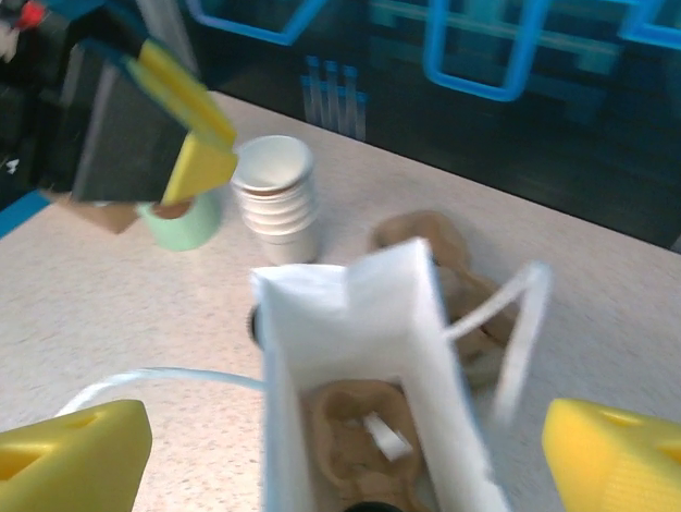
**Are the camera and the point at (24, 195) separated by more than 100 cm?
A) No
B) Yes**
A

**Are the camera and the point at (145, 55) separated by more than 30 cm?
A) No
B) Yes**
A

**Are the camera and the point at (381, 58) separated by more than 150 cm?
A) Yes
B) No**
B

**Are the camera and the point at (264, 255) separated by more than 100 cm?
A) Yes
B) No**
B

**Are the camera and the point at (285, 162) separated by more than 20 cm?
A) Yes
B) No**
A

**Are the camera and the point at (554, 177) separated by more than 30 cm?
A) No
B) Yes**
B

